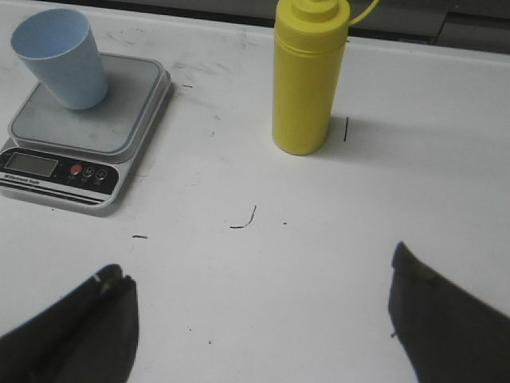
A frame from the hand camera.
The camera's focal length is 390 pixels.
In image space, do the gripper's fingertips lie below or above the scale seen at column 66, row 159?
below

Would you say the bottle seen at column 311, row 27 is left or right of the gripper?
right

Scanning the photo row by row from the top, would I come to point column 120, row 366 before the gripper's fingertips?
no

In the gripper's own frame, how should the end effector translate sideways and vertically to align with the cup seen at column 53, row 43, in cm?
left 21.4 centimeters / up 6.1 centimeters

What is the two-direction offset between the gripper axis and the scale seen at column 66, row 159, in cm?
left 20.5 centimeters / down 5.5 centimeters

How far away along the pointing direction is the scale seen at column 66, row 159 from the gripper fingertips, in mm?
306 millimeters

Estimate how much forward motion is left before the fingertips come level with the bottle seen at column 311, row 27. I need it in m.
0.232 meters

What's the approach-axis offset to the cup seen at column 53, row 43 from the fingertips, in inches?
13.4 inches

